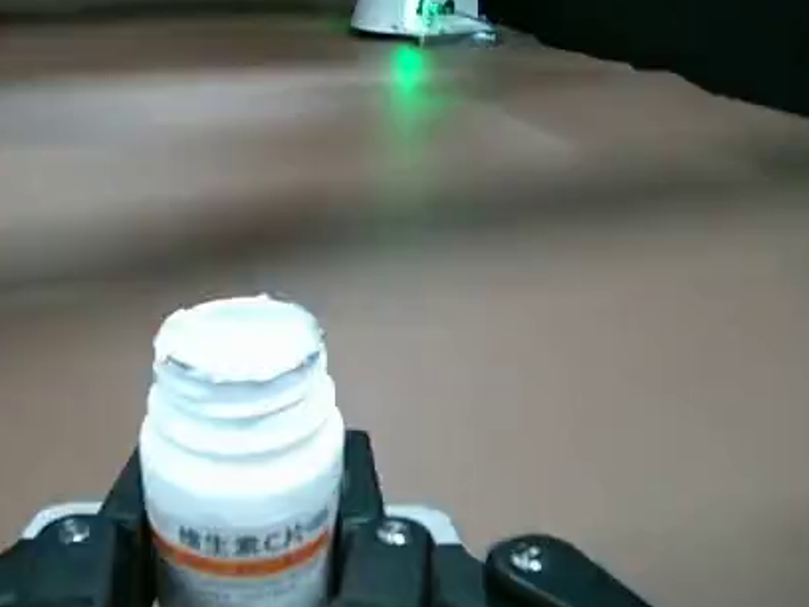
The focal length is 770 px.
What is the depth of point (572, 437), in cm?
30.9
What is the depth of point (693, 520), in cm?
26.8
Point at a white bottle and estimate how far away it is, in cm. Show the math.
Pixel: (244, 425)
Endpoints: (145, 485), (338, 485)
Size in pixels = 338 − 145 = 193 px
True size ≈ 3.0 cm
Distance = focal length × true size ÷ size in pixels = 770 × 3.0 ÷ 193 = 12.0 cm
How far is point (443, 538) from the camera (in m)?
0.137
